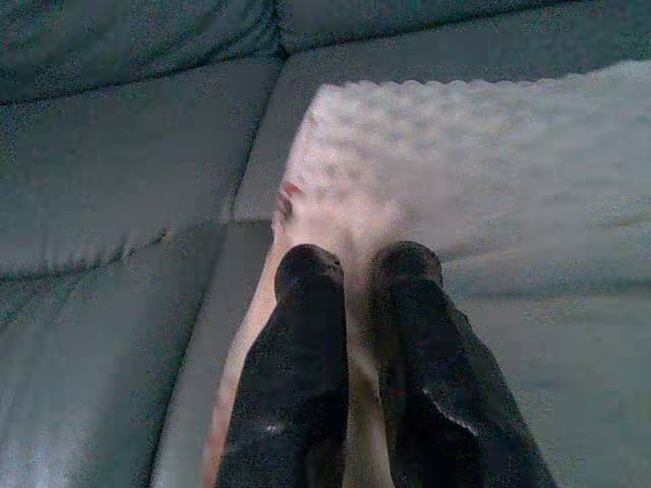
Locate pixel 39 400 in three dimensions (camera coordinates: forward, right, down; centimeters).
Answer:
(22.7, -16.1, 8.7)

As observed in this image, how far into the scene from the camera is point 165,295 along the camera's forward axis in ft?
0.881

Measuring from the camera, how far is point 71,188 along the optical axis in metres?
0.390

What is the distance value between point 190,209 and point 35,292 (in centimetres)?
12.9

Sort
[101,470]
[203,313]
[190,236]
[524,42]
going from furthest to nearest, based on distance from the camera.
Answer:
1. [524,42]
2. [190,236]
3. [203,313]
4. [101,470]

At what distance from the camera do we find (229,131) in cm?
40.5

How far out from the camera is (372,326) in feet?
0.286

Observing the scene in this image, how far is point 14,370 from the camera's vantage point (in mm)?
246

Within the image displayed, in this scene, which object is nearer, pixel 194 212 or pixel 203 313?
pixel 203 313

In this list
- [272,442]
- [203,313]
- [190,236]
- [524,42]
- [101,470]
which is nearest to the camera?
[272,442]

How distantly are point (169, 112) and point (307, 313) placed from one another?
44.9 cm

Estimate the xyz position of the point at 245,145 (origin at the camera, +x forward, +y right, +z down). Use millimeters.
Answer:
(385, -79, -90)

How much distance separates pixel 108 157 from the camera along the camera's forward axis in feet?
1.361

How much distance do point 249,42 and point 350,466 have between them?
52.3 cm

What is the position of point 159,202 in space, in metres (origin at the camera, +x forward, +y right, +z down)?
(0.347, -0.144, -0.033)

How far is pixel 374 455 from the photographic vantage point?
0.076 meters

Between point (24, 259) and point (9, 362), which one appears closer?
point (9, 362)

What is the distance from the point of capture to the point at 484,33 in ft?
1.345

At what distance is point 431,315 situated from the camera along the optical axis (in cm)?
6.8

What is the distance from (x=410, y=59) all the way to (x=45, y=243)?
0.374m

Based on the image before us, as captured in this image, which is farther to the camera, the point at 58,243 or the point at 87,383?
the point at 58,243

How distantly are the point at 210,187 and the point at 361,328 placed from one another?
0.288 meters

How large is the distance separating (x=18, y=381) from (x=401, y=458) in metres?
0.264
